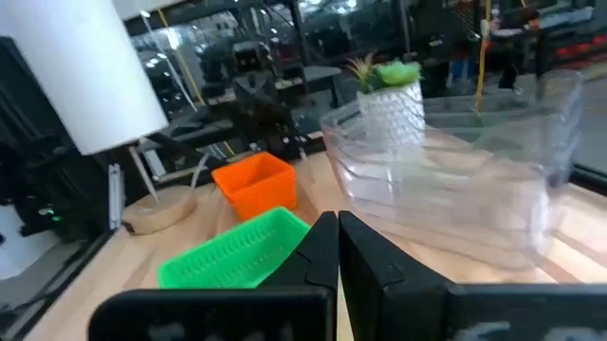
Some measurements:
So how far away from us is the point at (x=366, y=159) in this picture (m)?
0.373 m
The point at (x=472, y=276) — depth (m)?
0.299 m
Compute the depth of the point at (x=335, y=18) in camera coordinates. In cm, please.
365.4 cm
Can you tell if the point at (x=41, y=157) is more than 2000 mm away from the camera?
no
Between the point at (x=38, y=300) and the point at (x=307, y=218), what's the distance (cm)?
42.0 cm
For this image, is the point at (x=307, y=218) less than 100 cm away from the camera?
yes
